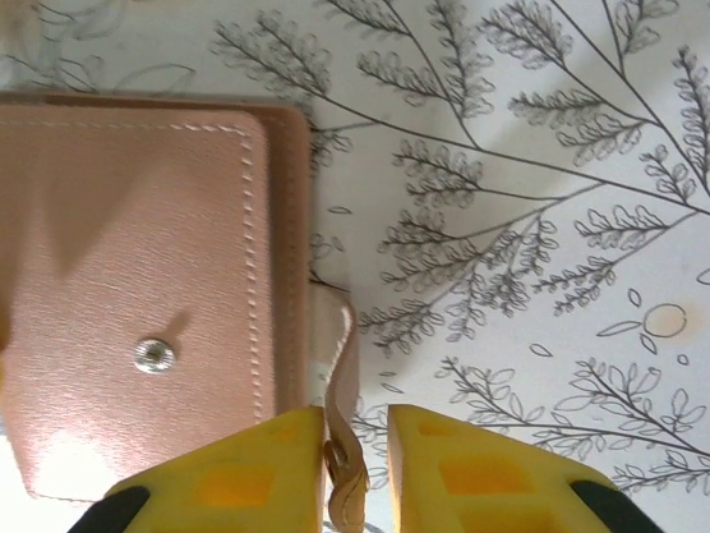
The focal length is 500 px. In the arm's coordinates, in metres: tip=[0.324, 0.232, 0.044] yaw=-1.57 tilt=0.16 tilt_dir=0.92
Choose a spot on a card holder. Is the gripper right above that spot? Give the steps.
Card holder: at (115, 226)
Spot straight below the gripper: (357, 430)
Offset right in the image ≈ -0.049 m
Offset up in the image ≈ 0.035 m
Image right, in the arm's axes = (cos(yaw), sin(yaw)) = (cos(-1.57), sin(-1.57)) = (0.001, -1.000)
Image up, in the arm's axes = (-sin(yaw), cos(yaw)) = (1.000, 0.001)
Move = offset right × image right + offset up × image up = -0.049 × (0.001, -1.000) + 0.035 × (1.000, 0.001) = (0.035, 0.049) m
New position = tip + move = (0.324, 0.232) + (0.035, 0.049) = (0.359, 0.281) m
Distance to move = √(0.035² + 0.049²) = 0.060 m
Lined up (within 0.02 m)? 0.060 ≥ 0.02, so no
